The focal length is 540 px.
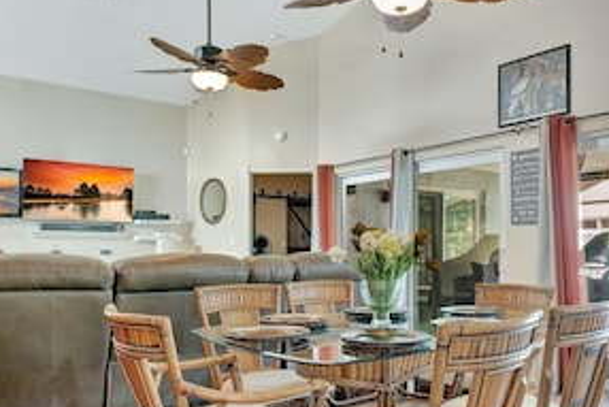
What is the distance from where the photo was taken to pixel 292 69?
733cm

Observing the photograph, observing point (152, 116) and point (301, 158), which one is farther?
point (152, 116)

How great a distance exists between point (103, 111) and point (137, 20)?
6.42 feet

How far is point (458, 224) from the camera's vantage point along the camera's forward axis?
5592mm

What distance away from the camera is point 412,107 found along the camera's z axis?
18.9 ft

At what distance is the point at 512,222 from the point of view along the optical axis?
185 inches

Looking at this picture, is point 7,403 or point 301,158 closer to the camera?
point 7,403

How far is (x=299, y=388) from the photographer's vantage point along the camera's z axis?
1.95m

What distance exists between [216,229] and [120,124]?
2.09 meters

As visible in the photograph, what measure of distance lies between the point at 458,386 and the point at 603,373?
60 cm

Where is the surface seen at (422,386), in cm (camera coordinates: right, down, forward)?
(86, 133, 379)

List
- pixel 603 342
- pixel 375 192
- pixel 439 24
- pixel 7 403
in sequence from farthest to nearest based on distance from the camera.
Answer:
pixel 375 192 → pixel 439 24 → pixel 7 403 → pixel 603 342

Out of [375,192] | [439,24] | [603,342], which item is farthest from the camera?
[375,192]

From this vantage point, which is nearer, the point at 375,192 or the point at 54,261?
the point at 54,261

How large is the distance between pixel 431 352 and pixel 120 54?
21.3ft

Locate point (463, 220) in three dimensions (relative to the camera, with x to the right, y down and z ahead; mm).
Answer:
(1662, 195, 5535)

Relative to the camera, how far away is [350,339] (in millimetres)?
2109

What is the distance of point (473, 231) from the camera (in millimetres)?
5413

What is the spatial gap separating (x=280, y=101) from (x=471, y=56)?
9.57 feet

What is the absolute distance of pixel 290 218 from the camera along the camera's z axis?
336 inches

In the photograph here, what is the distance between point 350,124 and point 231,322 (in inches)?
167

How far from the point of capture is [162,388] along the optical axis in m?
3.24

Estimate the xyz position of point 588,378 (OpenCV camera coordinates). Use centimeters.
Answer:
(105, 65, 190)
